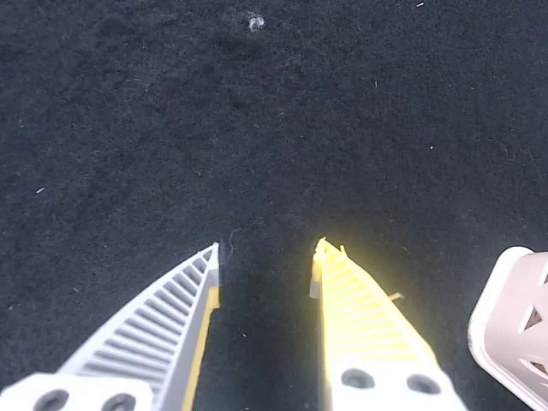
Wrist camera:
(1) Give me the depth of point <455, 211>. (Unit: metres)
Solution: The camera is 0.209 metres from point <455, 211>.
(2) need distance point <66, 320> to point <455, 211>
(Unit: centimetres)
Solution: It's about 19.1 centimetres.
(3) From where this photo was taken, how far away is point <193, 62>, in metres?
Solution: 0.175 metres.
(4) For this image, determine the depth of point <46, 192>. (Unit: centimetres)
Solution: Roughly 15.1 centimetres.
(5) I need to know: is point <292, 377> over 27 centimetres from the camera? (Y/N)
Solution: N
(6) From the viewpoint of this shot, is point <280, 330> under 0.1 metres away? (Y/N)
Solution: N
